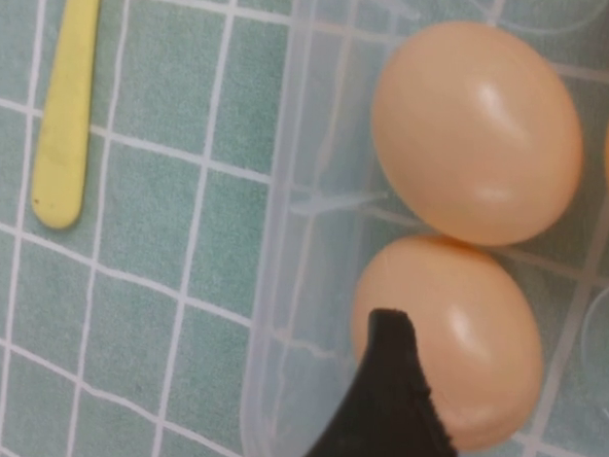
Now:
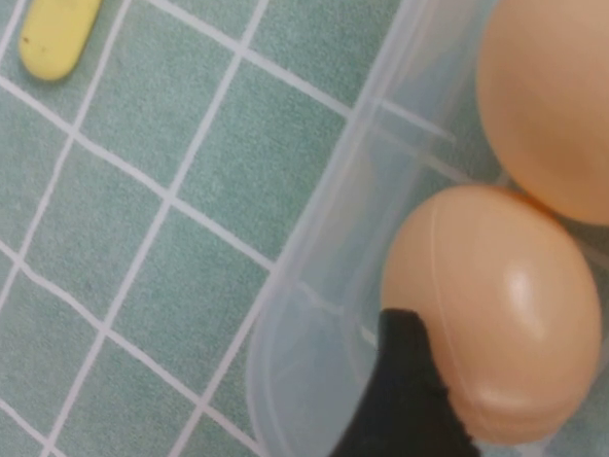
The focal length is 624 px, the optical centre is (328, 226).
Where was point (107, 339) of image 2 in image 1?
[165, 429]
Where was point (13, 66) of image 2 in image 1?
[33, 222]
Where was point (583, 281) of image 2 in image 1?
[506, 293]
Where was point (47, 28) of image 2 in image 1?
[50, 187]
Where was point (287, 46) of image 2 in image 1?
[240, 150]
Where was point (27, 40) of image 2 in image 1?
[37, 201]
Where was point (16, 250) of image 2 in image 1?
[75, 373]
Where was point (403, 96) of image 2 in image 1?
[342, 166]
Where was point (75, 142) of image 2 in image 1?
[97, 271]
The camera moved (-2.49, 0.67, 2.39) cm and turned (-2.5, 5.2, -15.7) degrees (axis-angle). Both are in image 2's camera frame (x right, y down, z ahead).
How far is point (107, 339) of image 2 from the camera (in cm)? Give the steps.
Same point in image 1: (165, 429)
Lens distortion: small
Without the rotation = (165, 429) rotated by (2.5, -5.2, 15.7) degrees = (59, 345)
Disparity in x = 59 − 107 = -48 px
Pixels from centre = 59 − 328 = -269 px
Depth = (focal length × move right − pixels from centre × move ahead) / disparity = (624 × (-2.49) − (-269) × 2.39) / (-48) = (-1553.76 − (-642.91)) / (-48) = -910.85 / (-48) = 19.0 cm
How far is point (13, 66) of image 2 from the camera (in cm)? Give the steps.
Same point in image 1: (33, 222)
Lens distortion: small
Without the rotation = (33, 222) rotated by (2.5, -5.2, 15.7) degrees = (-24, 102)
Disparity in x = -24 − 13 = -37 px
Pixels from centre = -24 − 328 = -352 px
Depth = (focal length × move right − pixels from centre × move ahead) / disparity = (624 × (-2.49) − (-352) × 2.39) / (-37) = (-1553.76 − (-841.28)) / (-37) = -712.48 / (-37) = 19.3 cm
